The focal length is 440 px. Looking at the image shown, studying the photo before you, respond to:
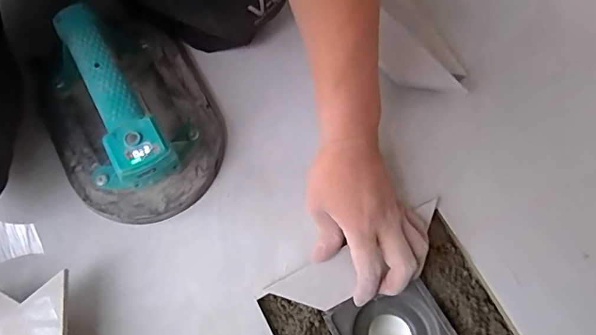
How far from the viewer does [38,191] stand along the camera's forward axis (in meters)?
0.432

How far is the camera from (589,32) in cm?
53.0

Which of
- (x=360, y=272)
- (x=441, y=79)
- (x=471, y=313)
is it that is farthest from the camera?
(x=441, y=79)

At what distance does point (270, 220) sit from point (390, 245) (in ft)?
0.386

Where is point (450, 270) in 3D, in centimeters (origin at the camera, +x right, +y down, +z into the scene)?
(14.3, 9.9, 42.7)

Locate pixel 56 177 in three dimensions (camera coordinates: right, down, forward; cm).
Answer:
(-25.0, 1.0, 43.9)

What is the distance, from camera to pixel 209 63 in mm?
496

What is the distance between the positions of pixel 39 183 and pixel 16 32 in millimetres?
166

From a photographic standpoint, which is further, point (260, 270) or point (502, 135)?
point (502, 135)

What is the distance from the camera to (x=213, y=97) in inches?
18.73

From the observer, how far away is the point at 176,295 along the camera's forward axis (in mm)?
401

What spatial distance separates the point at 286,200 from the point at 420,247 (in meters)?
0.131

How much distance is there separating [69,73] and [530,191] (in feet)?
1.607

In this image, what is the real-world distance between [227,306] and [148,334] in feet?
0.254

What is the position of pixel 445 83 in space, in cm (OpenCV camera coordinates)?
(14.6, -8.2, 46.7)

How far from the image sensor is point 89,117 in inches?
17.92

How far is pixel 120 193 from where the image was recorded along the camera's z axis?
1.382 feet

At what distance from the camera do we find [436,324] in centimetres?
41.0

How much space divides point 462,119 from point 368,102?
0.133 meters

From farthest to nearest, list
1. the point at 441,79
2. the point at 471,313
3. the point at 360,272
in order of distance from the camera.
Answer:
the point at 441,79
the point at 471,313
the point at 360,272

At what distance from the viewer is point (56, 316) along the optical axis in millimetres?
353

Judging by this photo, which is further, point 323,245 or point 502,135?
point 502,135

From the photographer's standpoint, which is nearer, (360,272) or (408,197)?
(360,272)
